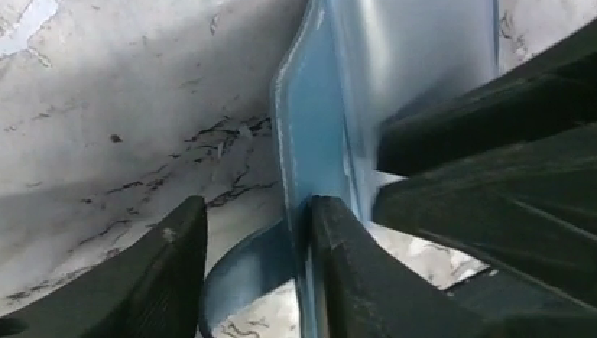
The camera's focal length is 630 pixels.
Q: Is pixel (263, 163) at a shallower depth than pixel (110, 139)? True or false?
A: False.
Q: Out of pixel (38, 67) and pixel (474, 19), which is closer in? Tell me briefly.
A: Pixel (38, 67) is nearer the lens.
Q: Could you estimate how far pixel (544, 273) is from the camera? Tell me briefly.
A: The camera is 18.2 cm from pixel (544, 273).
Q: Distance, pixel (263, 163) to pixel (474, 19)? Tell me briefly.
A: Best guess: 9.3 cm.
